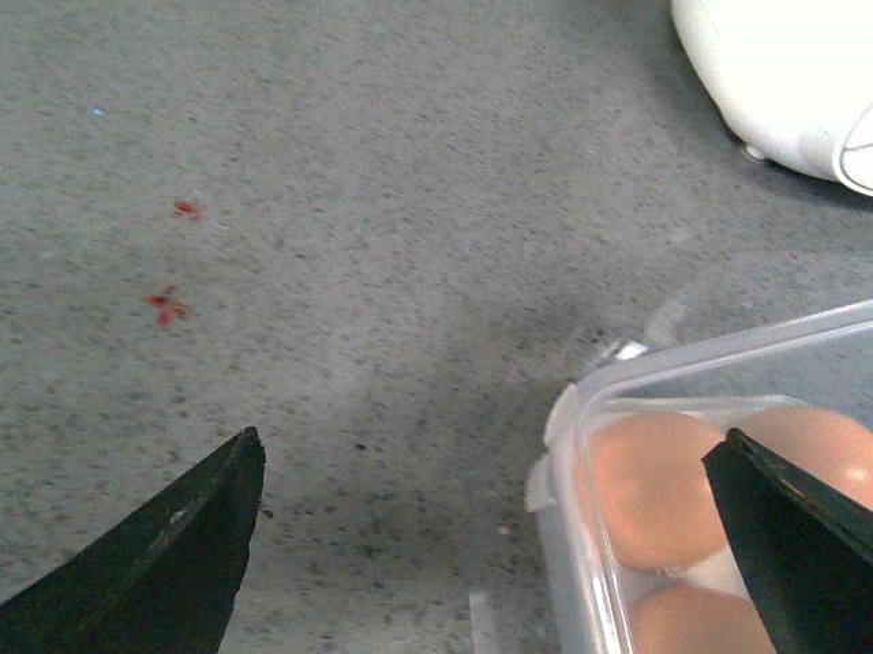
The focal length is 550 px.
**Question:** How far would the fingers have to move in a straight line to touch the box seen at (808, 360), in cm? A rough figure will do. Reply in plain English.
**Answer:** Approximately 21cm.

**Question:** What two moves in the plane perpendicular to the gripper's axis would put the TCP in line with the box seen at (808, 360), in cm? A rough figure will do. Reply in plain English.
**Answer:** It's 16cm right and 6cm down.

